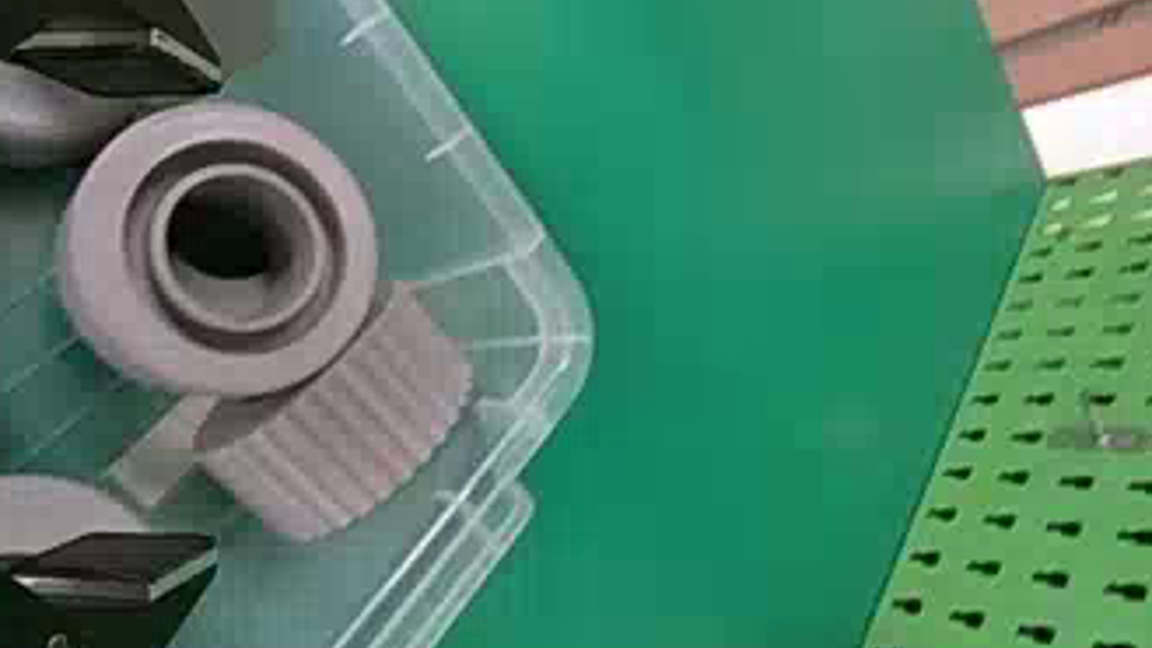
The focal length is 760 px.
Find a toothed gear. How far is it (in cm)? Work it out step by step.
Location: (313, 450)
Edges: (237, 495), (458, 347)
Span in pixels = sqrt((458 - 237)**2 + (495 - 347)**2) = 266 px
Physical span ~ 10.0 cm
Depth = focal length * physical span / span in pixels = 760 * 10.0 / 266 = 28.6 cm
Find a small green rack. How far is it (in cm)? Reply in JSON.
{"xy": [1090, 607], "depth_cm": 55.9}
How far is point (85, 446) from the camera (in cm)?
30.6
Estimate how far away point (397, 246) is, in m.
0.334
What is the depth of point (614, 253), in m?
0.514
